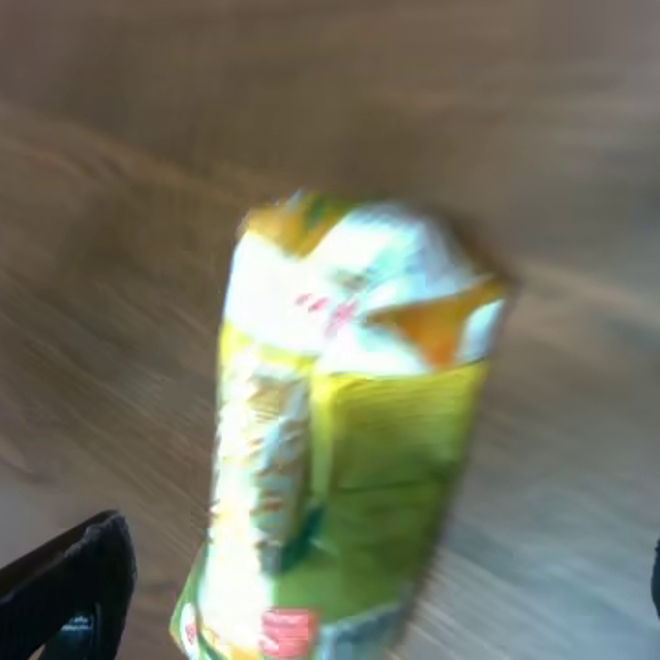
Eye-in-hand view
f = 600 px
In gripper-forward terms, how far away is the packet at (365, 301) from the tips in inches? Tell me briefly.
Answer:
Looks like 1.7 inches.
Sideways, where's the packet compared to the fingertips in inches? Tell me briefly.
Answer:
From here, 0.2 inches left.
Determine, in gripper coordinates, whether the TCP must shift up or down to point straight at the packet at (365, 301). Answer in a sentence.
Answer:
Move the gripper up.
